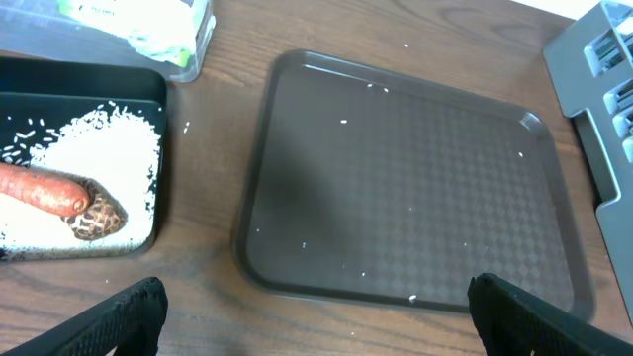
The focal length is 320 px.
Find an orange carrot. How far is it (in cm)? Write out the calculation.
Location: (38, 188)
Edge pixels: (36, 206), (48, 173)
Size in the image = √((48 − 36)² + (206 − 173)²) = 35 px
Physical size ≈ 2.7 cm
Depth = focal length × physical size ÷ size in the image = 320 × 2.7 ÷ 35 = 24.7 cm
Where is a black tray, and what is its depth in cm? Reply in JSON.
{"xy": [406, 194], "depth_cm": 37.5}
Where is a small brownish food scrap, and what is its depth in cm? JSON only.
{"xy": [100, 222], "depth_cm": 26.7}
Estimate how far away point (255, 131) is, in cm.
36.3
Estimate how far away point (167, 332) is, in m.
0.266
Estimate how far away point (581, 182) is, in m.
0.455
